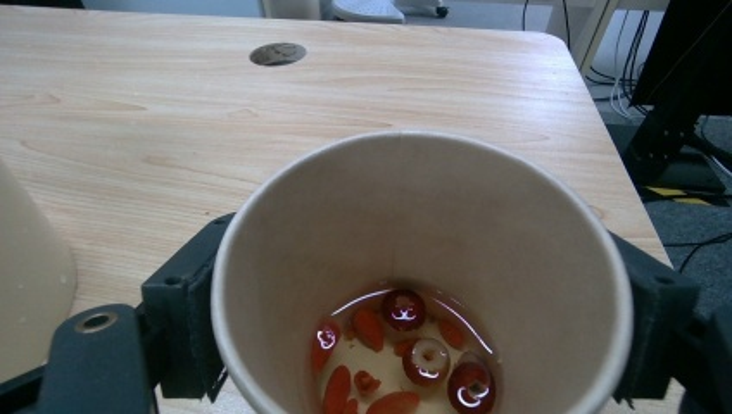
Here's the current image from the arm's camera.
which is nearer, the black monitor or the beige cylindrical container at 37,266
The beige cylindrical container.
